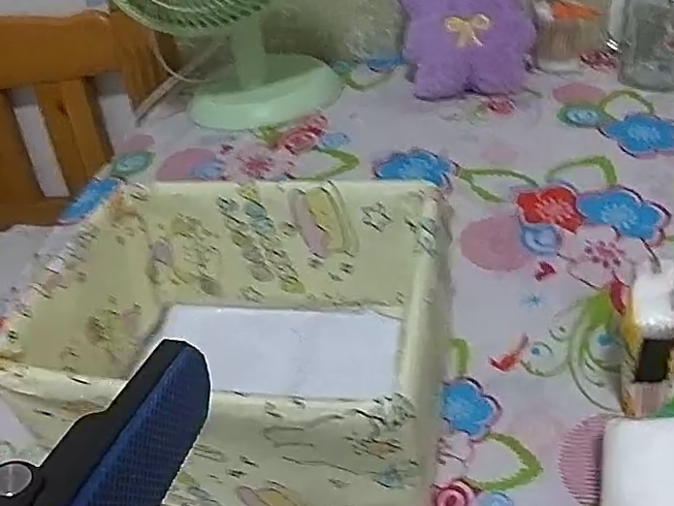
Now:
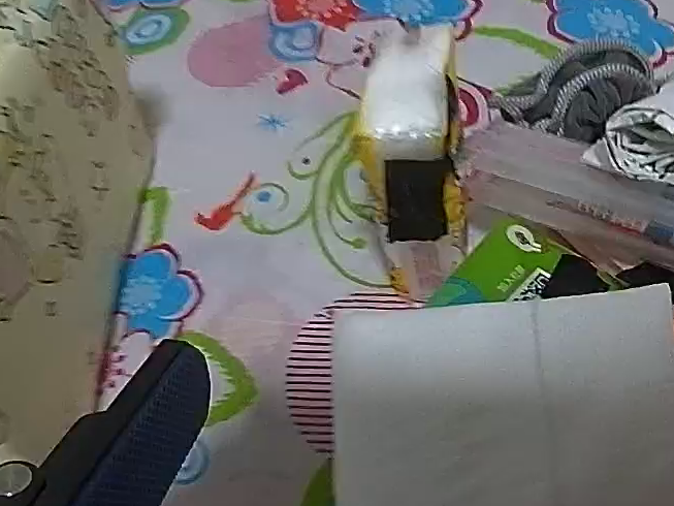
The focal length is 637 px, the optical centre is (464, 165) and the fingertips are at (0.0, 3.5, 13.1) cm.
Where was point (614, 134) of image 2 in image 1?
out of view
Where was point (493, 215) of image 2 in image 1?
out of view
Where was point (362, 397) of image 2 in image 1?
[624, 464]
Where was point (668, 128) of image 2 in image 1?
out of view
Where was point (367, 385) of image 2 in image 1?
[628, 457]
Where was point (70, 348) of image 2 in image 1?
[433, 437]
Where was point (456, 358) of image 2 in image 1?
out of view
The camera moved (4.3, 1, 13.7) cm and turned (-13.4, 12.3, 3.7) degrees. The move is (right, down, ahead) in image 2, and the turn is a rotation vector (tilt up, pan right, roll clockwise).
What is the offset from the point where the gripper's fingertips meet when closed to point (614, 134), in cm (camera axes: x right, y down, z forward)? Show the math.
Match in image 1: out of view, so can't triangulate
Estimated depth ≈ 16.5 cm
Right of the camera = (x - centre x) × depth / focal length = (614 - 464) × 16.5 / 637 = 3.9 cm
Down from the camera = (y - centre y) × depth / focal length = (134 - 165) × 16.5 / 637 = -0.8 cm
Offset = (right, down, depth) - fingertips = (3.9, -0.8, 16.5) - (0.0, 3.5, 13.1) = (3.9, -4.3, 3.4) cm
Is that point where the fingertips would close? no
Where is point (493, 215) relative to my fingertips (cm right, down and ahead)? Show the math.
Match in image 1: out of view, so can't triangulate
Estimated depth ≈ 20.4 cm
Right of the camera = (x - centre x) × depth / focal length = (493 - 464) × 20.4 / 637 = 0.9 cm
Down from the camera = (y - centre y) × depth / focal length = (215 - 165) × 20.4 / 637 = 1.6 cm
Offset = (right, down, depth) - fingertips = (0.9, 1.6, 20.4) - (0.0, 3.5, 13.1) = (0.9, -1.9, 7.3) cm
Is that point where the fingertips would close? no
